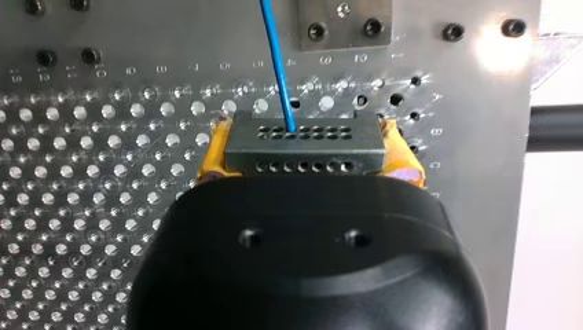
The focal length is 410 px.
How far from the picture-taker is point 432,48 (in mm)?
227

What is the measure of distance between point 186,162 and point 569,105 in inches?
9.70

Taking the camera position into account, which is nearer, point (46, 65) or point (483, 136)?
point (483, 136)

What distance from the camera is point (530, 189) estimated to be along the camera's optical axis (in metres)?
0.275

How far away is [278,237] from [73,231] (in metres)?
0.272

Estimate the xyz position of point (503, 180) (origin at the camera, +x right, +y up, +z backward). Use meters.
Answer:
(0.126, -0.007, -0.244)

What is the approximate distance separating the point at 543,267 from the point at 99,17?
13.28 inches

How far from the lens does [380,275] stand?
7.0 cm

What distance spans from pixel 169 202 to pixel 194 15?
12.3 cm

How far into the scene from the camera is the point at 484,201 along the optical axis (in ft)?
0.818

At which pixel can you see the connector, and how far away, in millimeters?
(303, 143), 124 millimeters

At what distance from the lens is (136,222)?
289mm

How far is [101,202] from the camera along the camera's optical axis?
288 mm

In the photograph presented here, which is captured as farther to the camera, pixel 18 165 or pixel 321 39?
pixel 18 165

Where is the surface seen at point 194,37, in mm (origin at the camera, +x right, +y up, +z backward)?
(-57, 78, -244)

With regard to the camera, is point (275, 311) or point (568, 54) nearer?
point (275, 311)

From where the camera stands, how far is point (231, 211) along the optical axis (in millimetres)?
84

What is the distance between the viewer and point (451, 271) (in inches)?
2.95
